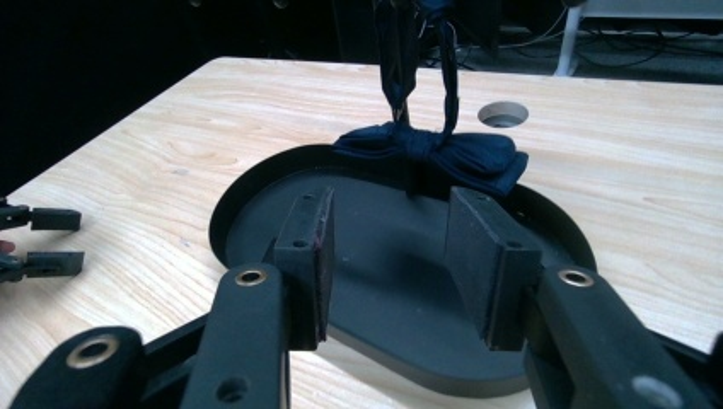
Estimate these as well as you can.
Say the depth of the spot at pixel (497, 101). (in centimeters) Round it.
It's roughly 40 cm from the lens.

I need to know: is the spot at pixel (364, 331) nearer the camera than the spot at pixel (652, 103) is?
yes

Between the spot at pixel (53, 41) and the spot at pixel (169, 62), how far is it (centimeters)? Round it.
Approximately 28 cm.

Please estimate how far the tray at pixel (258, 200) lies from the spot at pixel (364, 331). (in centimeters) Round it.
Somewhere around 18 cm.

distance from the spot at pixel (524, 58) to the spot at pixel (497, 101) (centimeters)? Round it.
149 cm

